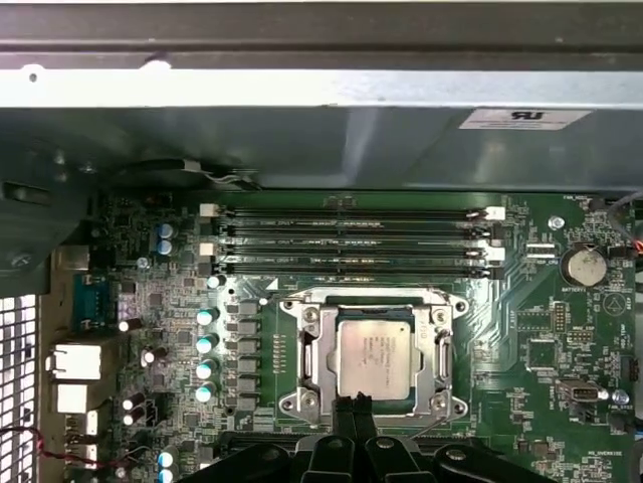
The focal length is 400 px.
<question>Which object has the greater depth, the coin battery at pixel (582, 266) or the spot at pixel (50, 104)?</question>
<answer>coin battery at pixel (582, 266)</answer>
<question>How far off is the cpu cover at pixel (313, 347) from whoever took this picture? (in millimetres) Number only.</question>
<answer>212</answer>
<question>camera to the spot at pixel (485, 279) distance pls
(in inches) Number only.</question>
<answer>8.6</answer>
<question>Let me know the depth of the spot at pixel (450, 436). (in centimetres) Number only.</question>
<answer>21.7</answer>
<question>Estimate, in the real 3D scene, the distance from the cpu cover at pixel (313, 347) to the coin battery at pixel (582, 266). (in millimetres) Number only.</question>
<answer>150</answer>
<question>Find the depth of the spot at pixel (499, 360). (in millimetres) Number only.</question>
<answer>217</answer>
